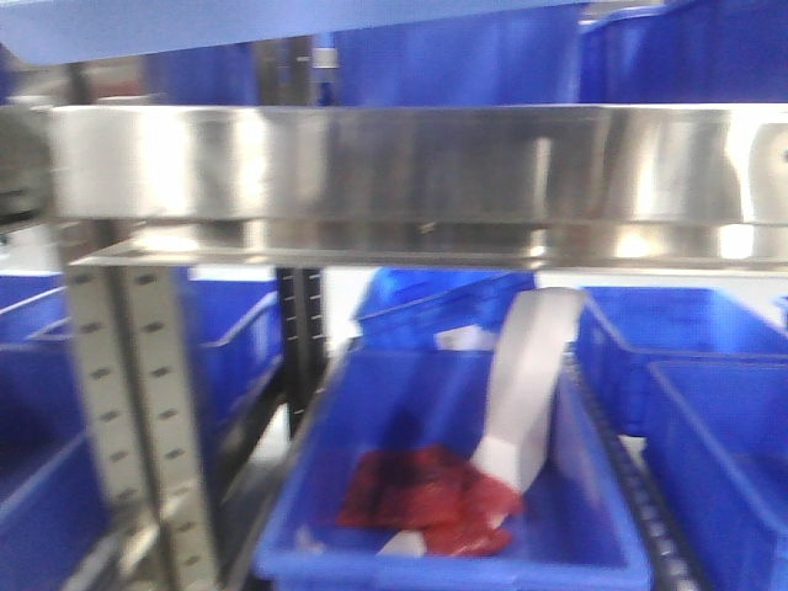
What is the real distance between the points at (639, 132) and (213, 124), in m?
0.259
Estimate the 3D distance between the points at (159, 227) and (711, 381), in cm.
88.2
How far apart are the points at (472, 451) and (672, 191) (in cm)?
72.4
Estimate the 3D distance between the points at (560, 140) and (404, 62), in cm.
53.7
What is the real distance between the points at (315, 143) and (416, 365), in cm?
66.1
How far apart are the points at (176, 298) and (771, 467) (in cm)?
93.4
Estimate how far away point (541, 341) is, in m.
0.932
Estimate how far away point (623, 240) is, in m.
0.404
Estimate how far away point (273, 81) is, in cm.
113.1
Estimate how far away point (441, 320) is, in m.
1.010
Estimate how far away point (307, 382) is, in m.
1.354
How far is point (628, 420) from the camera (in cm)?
106.6
